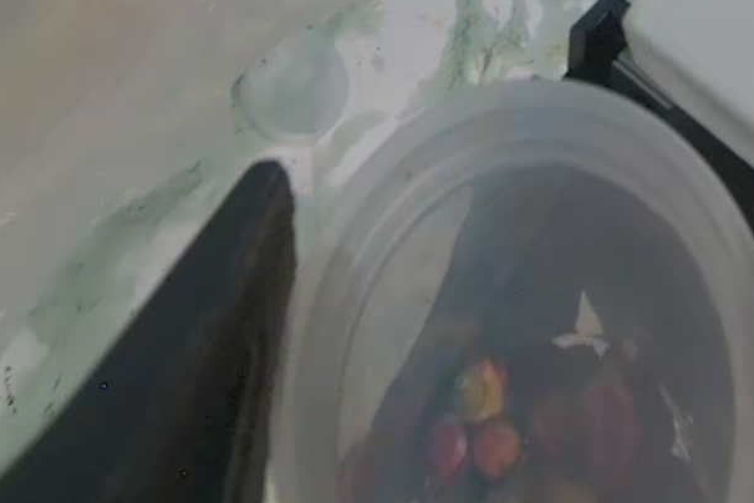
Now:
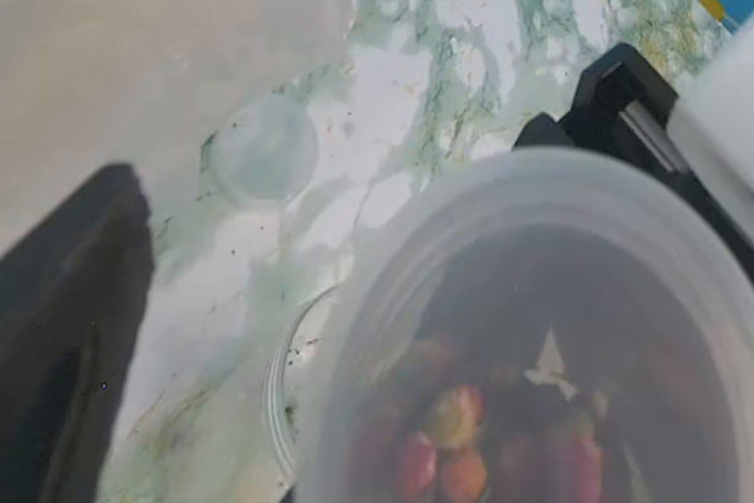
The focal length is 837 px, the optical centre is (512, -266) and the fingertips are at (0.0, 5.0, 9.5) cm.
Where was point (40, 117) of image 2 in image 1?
[63, 61]
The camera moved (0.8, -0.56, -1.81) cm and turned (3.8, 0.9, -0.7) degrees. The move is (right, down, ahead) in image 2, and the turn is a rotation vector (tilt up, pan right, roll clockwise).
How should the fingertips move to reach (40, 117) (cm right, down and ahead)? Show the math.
In image 1: (63, 61)
Lens distortion: small, but non-square pixels can throw off triangulation
Depth by eye ≈ 19.1 cm
Right of the camera ≈ -10.8 cm
Down from the camera ≈ 8.2 cm
Offset = (right, down, depth) - fingertips = (-10.8, 8.2, 19.1) - (0.0, 5.0, 9.5) = (-10.8, 3.2, 9.6) cm
Is that point where the fingertips would close? no
